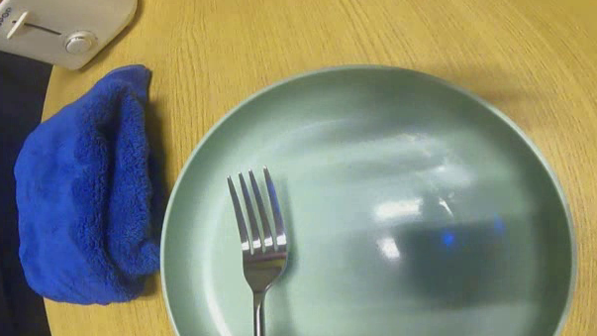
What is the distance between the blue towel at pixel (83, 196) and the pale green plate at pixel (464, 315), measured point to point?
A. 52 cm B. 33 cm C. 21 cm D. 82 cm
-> C
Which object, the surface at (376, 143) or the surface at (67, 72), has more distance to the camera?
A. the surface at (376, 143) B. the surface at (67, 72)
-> B
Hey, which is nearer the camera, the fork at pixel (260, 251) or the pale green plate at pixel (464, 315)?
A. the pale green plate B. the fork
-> A
